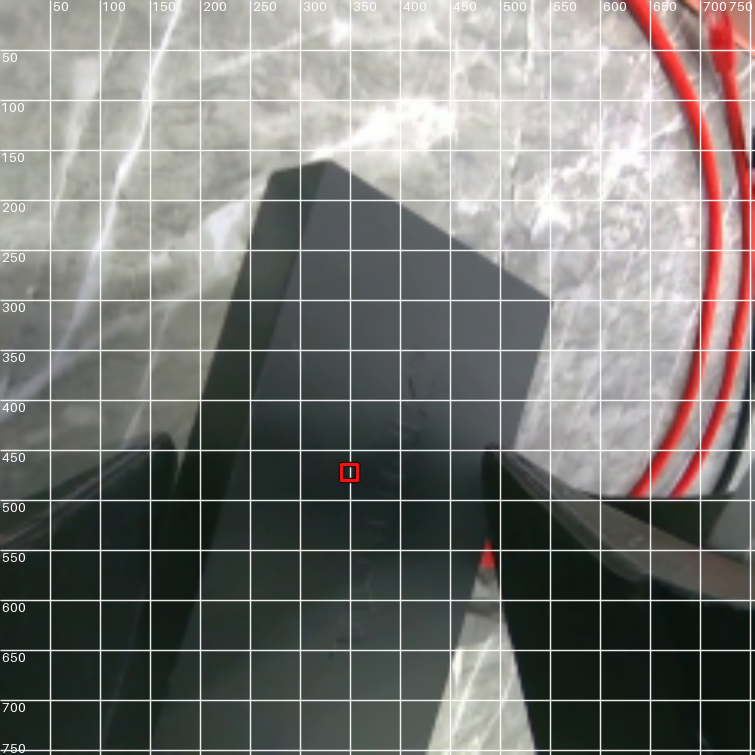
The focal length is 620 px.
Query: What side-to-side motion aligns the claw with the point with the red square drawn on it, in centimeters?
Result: Right: 0.7 cm
